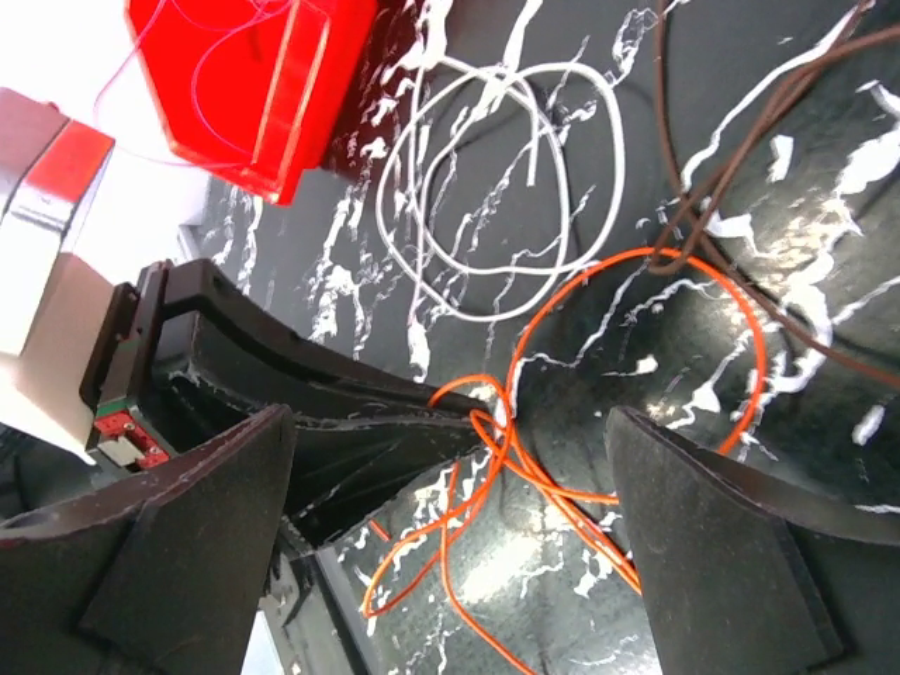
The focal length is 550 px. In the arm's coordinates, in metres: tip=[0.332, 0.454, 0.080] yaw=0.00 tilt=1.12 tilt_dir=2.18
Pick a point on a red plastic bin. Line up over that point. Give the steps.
Red plastic bin: at (251, 99)
Where the gripper would land: (593, 394)
Offset right in the picture: about -0.236 m
Offset up in the picture: about 0.168 m
Picture right, in the arm's axes = (cos(yaw), sin(yaw)) = (cos(0.00), sin(0.00)) = (1.000, 0.000)
Picture up, in the arm's axes = (-sin(yaw), cos(yaw)) = (0.000, 1.000)
Move = offset right * picture right + offset up * picture up = -0.236 * (1.000, 0.000) + 0.168 * (0.000, 1.000) = (-0.236, 0.168) m
Goal = tip + move = (0.332, 0.454) + (-0.236, 0.168) = (0.096, 0.622) m
Length of the move = sqrt((-0.236)^2 + 0.168^2) = 0.290 m
Already lined up (within 0.02 m)? 0.290 >= 0.02, so no
